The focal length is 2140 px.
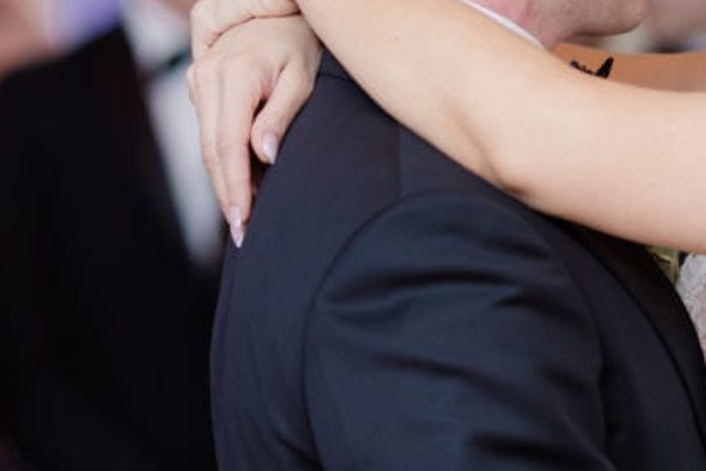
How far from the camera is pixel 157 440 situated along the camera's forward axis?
423 cm

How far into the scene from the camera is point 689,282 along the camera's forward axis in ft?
7.70

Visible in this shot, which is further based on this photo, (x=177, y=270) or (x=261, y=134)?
(x=177, y=270)

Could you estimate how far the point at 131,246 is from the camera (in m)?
4.20

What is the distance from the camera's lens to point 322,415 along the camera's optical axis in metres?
1.81

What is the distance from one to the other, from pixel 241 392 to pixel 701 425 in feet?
1.43

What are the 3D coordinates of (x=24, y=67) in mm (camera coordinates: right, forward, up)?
(-666, 4389, 341)

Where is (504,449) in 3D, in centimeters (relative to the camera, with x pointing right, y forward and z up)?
(12, 171, -17)

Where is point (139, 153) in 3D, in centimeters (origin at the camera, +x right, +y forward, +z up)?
(-42, 424, 16)

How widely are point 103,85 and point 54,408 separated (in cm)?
65

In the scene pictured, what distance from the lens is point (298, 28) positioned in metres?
2.13

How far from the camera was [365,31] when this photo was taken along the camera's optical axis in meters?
1.95

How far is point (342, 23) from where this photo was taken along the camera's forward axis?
6.49 feet

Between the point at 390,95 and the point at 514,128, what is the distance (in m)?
0.13

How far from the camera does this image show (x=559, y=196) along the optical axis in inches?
73.2

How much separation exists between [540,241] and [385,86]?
0.70 feet

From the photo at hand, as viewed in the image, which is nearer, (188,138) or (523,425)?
(523,425)

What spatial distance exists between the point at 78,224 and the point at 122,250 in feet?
0.35

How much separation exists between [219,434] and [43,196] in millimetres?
2309

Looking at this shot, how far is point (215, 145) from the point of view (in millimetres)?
2072
